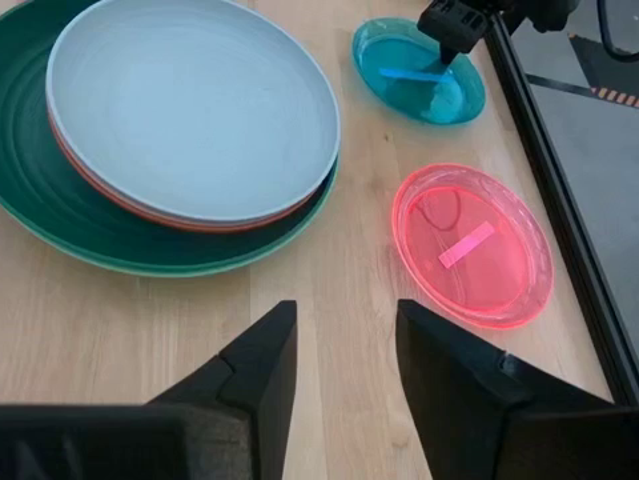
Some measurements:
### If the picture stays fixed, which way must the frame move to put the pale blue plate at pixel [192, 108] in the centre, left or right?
left

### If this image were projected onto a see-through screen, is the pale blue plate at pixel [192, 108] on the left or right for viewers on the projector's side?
left

